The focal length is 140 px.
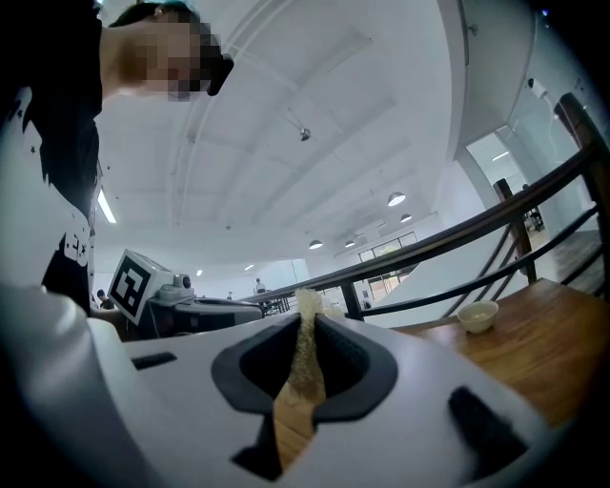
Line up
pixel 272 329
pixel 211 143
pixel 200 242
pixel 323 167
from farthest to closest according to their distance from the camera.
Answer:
pixel 200 242 > pixel 323 167 > pixel 211 143 > pixel 272 329

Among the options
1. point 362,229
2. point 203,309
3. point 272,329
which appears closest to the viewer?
point 272,329

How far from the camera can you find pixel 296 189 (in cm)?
399.8

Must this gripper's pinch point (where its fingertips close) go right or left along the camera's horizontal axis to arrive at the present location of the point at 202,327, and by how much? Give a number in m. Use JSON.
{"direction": "left", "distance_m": 0.110}

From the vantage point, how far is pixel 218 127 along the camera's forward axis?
1797mm

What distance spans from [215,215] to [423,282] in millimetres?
5169

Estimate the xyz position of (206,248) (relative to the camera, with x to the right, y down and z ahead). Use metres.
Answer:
(-3.381, 0.154, 4.127)

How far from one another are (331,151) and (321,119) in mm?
845

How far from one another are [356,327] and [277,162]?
11.684ft

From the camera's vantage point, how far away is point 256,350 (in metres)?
0.060

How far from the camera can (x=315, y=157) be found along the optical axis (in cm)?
312.5

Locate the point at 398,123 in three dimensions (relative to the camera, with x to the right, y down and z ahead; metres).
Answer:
(2.060, -2.767, 2.392)

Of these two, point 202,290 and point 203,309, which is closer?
point 203,309

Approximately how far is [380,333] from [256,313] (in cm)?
14.2

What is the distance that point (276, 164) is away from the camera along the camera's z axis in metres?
3.035

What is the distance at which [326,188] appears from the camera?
13.797ft

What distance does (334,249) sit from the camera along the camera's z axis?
652.5 cm

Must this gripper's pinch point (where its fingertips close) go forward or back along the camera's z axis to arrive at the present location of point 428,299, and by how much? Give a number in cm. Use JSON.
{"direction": "forward", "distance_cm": 35.7}

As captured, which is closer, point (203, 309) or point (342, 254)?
point (203, 309)

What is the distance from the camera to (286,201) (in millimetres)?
4379

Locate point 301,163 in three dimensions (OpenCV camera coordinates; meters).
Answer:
(-0.183, -1.940, 3.201)

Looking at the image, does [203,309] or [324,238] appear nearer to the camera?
[203,309]

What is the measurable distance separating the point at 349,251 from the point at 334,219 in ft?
5.446

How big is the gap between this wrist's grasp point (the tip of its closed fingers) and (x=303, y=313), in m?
0.005

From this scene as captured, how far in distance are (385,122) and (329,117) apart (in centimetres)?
133.1

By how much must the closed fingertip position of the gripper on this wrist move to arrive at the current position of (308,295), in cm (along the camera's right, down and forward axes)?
(0.6, -0.6, 1.7)

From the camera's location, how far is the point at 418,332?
362 millimetres
